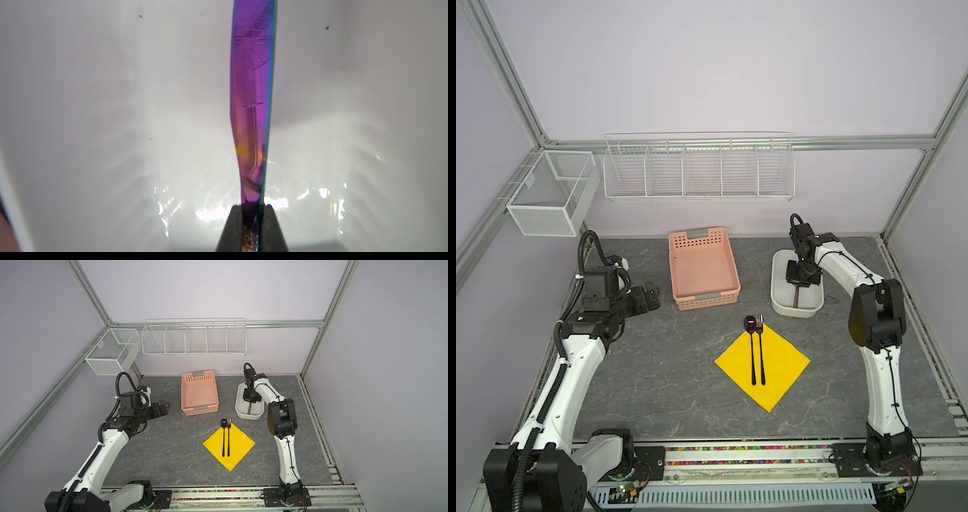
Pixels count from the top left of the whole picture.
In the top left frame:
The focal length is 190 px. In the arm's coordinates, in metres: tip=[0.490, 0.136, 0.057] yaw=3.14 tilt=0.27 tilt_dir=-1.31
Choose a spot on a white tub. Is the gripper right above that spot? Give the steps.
White tub: at (62, 90)
Where the gripper would land: (248, 216)
Error right in the image ≈ -0.080 m
Error up in the image ≈ 0.059 m
Image right, in the arm's axes = (cos(yaw), sin(yaw)) = (cos(3.14), sin(3.14)) = (-1.000, 0.002)
Image up, in the arm's axes = (-sin(yaw), cos(yaw)) = (-0.002, -1.000)
Move = error right × image right + error up × image up = -0.080 × (-1.000, 0.002) + 0.059 × (-0.002, -1.000) = (0.080, -0.059) m
Goal = tip + move = (0.490, 0.136) + (0.080, -0.059) = (0.570, 0.077) m
Length of the move = √(0.080² + (-0.059)²) = 0.099 m
Lined up (within 0.02 m)? 0.099 ≥ 0.02, so no
